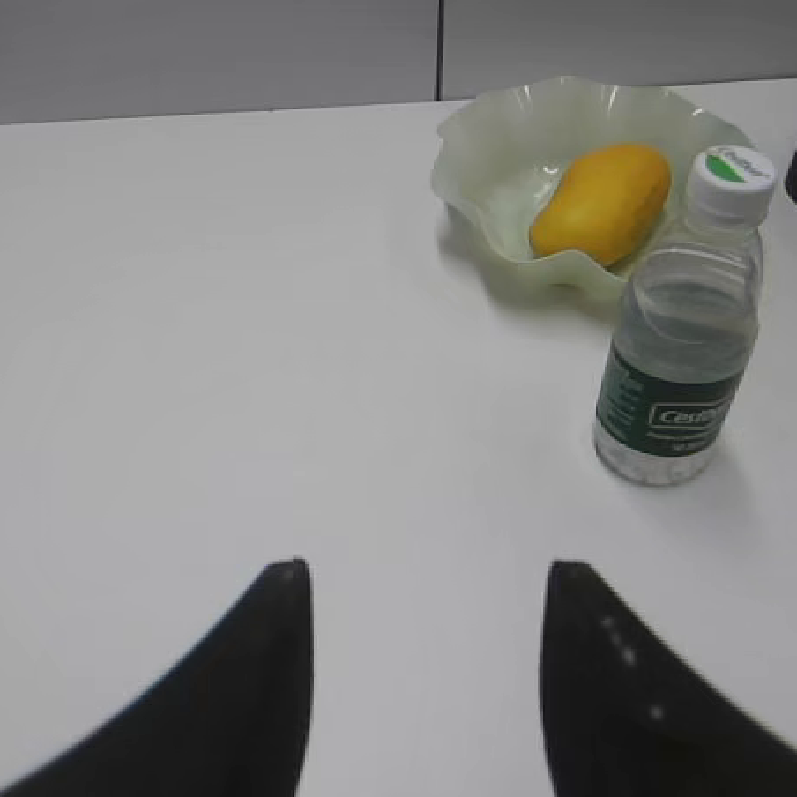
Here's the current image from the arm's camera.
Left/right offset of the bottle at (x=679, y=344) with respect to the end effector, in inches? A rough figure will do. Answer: 4 in right
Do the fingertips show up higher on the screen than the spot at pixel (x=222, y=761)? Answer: yes
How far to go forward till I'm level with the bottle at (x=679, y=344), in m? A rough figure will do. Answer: 0.25 m
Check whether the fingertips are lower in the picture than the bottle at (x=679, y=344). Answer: yes
